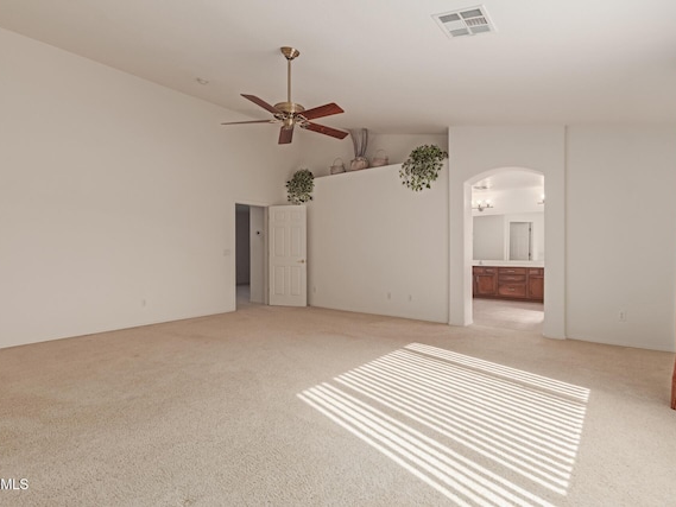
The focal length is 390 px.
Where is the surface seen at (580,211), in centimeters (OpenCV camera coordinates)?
(312, -54, 518)

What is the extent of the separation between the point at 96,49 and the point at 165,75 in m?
0.89

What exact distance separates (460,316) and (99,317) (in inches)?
204

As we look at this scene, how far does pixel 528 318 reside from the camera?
22.1ft

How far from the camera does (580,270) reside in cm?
520

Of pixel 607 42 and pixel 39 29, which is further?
pixel 39 29

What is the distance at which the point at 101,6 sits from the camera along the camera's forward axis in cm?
368

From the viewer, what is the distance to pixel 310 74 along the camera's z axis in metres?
4.55

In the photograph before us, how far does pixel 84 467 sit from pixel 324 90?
455cm

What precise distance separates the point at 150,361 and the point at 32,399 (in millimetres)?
1112

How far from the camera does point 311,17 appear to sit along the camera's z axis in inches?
131

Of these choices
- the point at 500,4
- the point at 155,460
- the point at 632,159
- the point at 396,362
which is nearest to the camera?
the point at 155,460

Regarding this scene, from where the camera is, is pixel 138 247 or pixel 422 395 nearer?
pixel 422 395

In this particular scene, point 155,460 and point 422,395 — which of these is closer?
point 155,460

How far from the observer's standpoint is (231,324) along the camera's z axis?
590 centimetres

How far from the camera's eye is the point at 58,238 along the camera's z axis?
16.0ft

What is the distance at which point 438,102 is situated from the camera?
4.99 metres

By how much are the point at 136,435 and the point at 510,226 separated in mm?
9284

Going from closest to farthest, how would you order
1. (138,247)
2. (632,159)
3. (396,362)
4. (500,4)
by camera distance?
(500,4)
(396,362)
(632,159)
(138,247)

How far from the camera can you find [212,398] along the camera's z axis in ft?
9.93

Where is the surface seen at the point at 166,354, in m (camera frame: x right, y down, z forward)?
(-1.88, 1.11, 4.24)

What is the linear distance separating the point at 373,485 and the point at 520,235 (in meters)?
8.85

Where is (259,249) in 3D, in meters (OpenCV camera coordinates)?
(-1.67, -0.07, 8.28)
